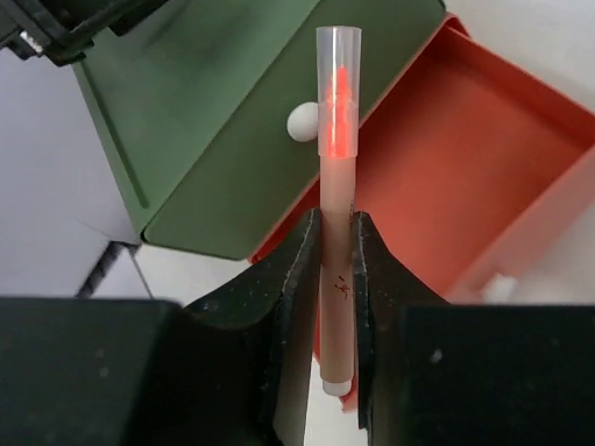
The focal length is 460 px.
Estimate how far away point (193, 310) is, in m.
0.073
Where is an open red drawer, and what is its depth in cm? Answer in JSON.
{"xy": [474, 155], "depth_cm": 28.6}
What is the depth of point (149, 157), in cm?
23.5
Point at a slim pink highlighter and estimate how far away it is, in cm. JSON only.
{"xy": [338, 155], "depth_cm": 13.9}
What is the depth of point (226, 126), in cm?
20.7
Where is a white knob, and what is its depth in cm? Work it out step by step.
Pixel: (300, 124)
Edges: (302, 104), (302, 141)
Span in pixels = 141 - 104 = 37 px
True span: about 1.8 cm
Depth = focal length * true span / span in pixels = 460 * 1.8 / 37 = 22.4 cm
